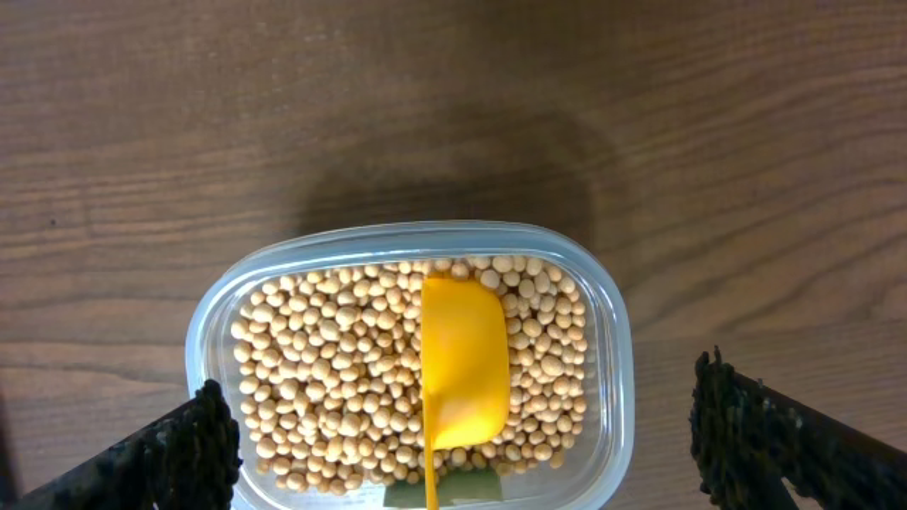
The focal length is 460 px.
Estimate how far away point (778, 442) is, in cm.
7.0
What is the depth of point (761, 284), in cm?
23.1
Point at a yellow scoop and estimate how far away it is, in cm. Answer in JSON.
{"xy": [464, 330], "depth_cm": 16.6}
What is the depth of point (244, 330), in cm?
17.7
